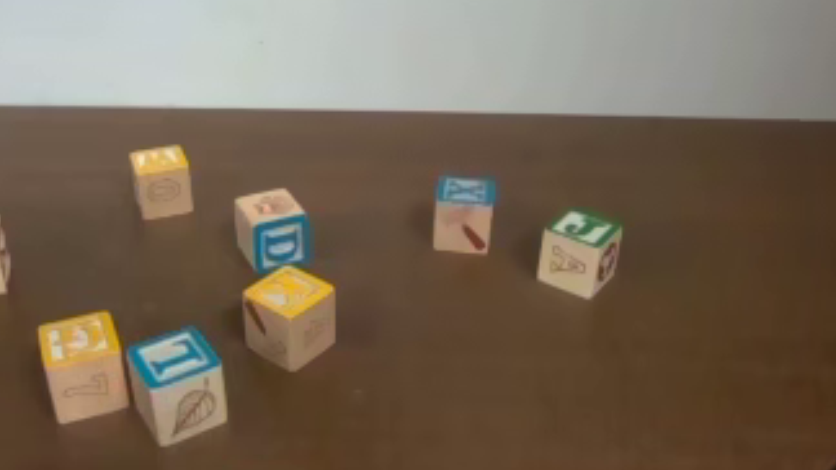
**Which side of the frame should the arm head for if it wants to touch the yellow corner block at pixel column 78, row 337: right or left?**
left

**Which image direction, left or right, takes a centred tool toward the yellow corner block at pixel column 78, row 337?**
left

